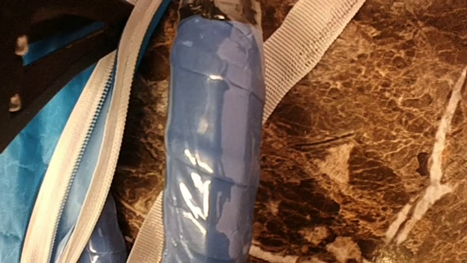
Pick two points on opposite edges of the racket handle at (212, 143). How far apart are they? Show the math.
Physical size: about 2.7 cm
Edges: (165, 141), (260, 146)
Apparent size = sqrt((260 - 165)^2 + (146 - 141)^2) = 95 px
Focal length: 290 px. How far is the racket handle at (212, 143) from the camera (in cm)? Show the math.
Distance from the camera = focal length * physical size / apparent size = 290 * 2.7 / 95 = 8.2 cm
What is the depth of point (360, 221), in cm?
9.6
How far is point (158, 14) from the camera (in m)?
0.118
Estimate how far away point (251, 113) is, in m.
0.078
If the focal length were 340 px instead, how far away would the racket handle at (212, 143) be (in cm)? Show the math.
Distance from the camera = focal length * physical size / apparent size = 340 * 2.7 / 95 = 9.7 cm
